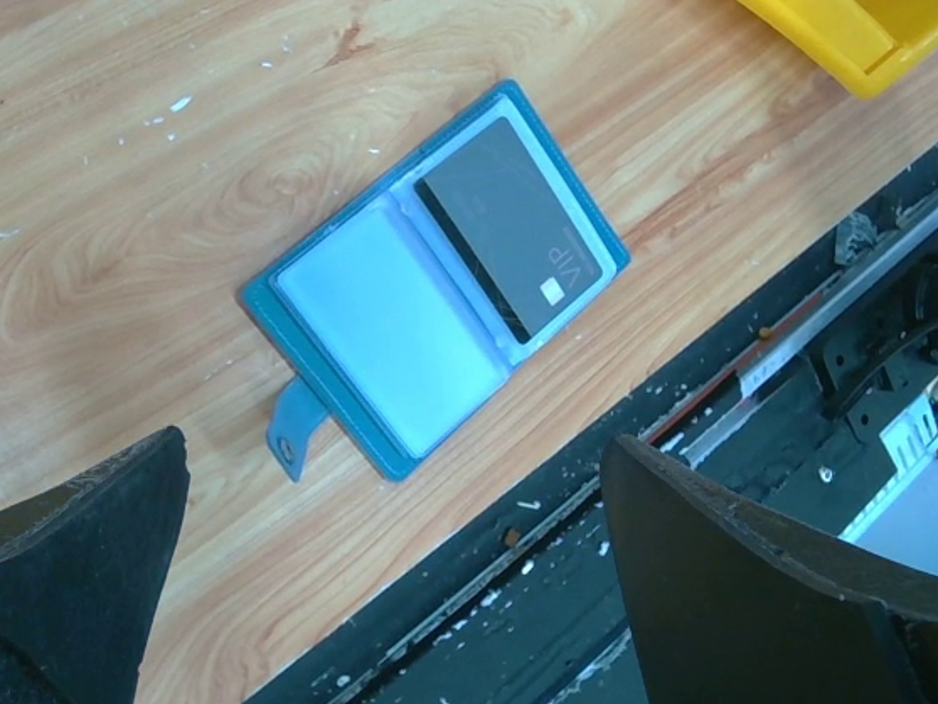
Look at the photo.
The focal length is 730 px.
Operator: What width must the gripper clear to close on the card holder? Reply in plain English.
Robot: 4.0 inches, roughly.
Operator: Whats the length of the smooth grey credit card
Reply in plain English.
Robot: Best guess, 3.3 inches.
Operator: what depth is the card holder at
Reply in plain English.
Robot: 11.9 inches, roughly.
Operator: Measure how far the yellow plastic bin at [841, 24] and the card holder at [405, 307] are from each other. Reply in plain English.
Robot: approx 10.3 inches
